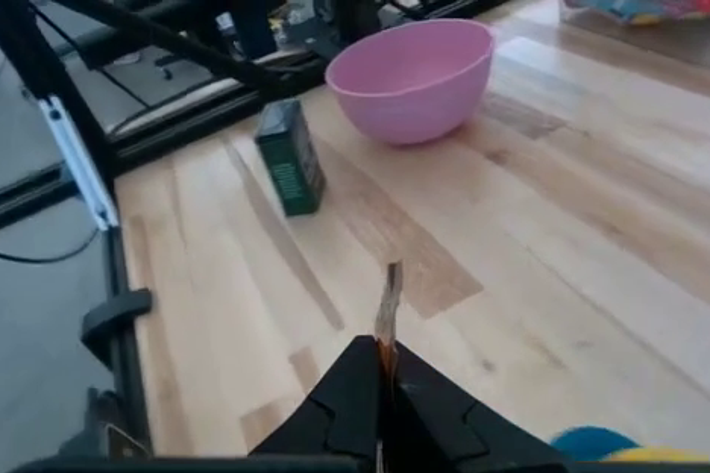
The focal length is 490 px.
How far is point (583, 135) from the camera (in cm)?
40.7
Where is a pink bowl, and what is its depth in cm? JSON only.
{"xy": [434, 62], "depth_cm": 48.9}
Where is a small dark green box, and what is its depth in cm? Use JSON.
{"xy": [282, 141], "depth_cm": 38.0}
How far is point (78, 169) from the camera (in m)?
0.507
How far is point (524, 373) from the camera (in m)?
0.272
